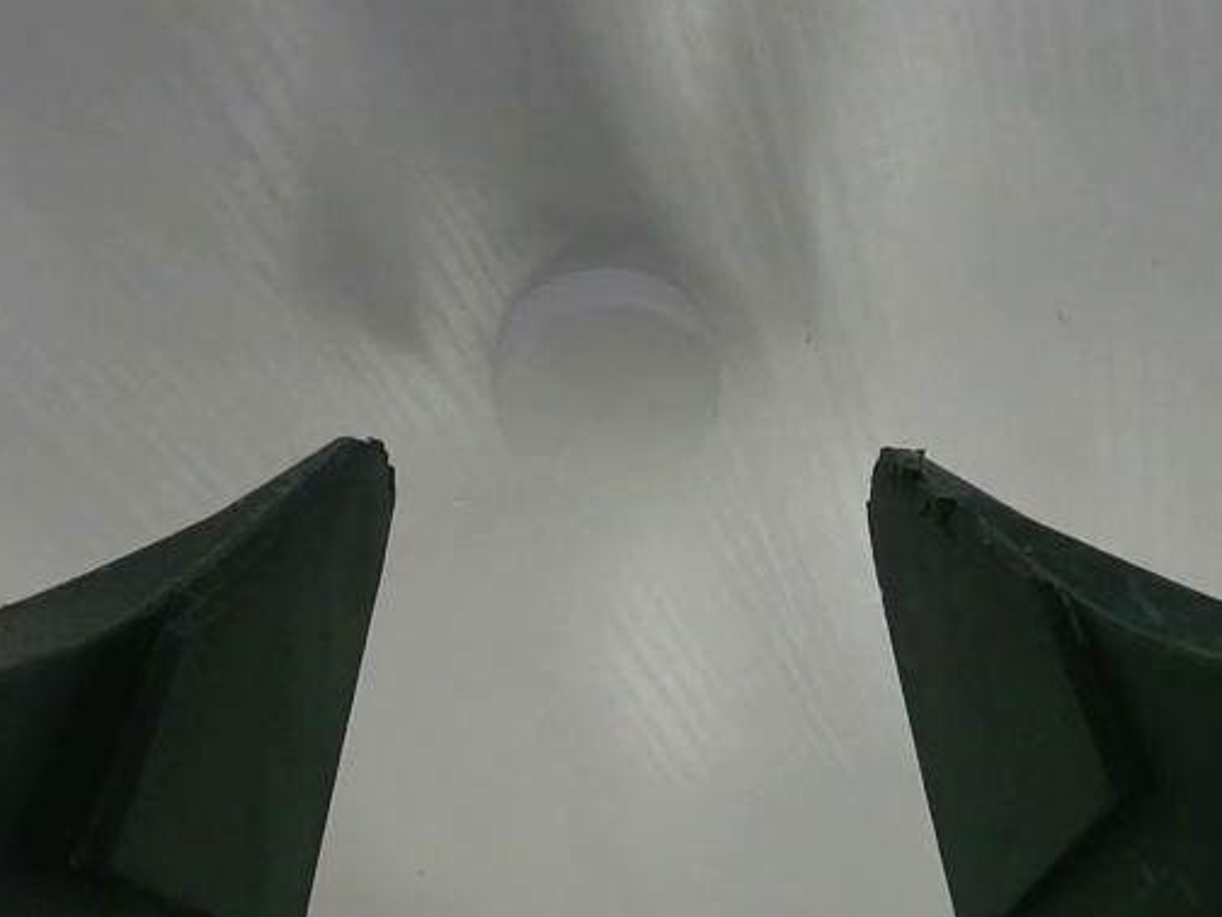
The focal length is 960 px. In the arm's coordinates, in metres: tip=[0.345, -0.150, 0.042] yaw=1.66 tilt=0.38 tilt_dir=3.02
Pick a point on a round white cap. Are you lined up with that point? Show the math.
Round white cap: pixel (604, 357)
Where the gripper would land: (617, 379)
Offset right in the picture ≈ -0.003 m
Offset up in the picture ≈ 0.005 m
Picture right, in the arm's axes = (cos(yaw), sin(yaw)) = (cos(1.66), sin(1.66)) = (-0.089, 0.996)
Picture up, in the arm's axes = (-sin(yaw), cos(yaw)) = (-0.996, -0.089)
Move = offset right * picture right + offset up * picture up = -0.003 * (-0.089, 0.996) + 0.005 * (-0.996, -0.089) = (-0.005, -0.003) m
Goal = tip + move = (0.345, -0.150) + (-0.005, -0.003) = (0.340, -0.153) m
Length of the move = sqrt((-0.005)^2 + (-0.003)^2) = 0.006 m
Lined up (within 0.02 m)? 0.006 < 0.02, so yes
